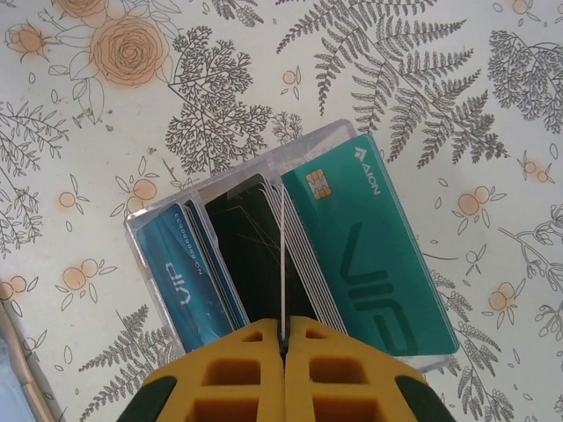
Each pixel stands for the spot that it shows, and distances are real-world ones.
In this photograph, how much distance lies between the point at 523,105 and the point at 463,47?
49mm

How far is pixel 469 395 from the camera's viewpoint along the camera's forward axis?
196 mm

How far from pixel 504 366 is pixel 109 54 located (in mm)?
286

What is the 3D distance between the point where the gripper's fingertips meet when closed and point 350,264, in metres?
0.054

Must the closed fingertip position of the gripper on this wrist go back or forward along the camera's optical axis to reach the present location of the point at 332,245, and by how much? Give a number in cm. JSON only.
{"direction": "forward", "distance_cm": 4.8}

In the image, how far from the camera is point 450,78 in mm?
201

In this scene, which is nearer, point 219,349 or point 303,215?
point 219,349

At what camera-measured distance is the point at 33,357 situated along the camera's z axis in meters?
0.185

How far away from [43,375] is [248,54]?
0.209 meters

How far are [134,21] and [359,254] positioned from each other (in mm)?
177

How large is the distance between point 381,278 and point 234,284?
0.197 ft

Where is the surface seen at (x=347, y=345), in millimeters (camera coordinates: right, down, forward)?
(14, 29, 75)

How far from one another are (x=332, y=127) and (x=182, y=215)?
101mm

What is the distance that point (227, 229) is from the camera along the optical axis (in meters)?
0.146

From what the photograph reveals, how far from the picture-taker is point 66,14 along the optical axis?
0.191 meters

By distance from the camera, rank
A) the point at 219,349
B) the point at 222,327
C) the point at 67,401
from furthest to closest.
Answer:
the point at 67,401 > the point at 222,327 > the point at 219,349

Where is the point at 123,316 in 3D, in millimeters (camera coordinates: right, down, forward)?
(-87, 58, 188)

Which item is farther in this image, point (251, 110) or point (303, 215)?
point (251, 110)

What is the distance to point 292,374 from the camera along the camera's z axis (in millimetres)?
64

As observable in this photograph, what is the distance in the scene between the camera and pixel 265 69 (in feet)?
0.642

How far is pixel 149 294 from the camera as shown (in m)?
0.189

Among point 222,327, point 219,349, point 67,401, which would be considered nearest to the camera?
point 219,349

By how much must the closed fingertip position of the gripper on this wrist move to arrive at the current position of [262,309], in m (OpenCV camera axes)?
(-0.009, 0.007, 0.050)

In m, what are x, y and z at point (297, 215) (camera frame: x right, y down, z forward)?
(0.006, 0.002, 0.134)

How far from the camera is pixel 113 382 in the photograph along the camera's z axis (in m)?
0.187

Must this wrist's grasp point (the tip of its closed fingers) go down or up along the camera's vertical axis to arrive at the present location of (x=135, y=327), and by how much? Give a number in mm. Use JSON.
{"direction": "down", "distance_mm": 30}
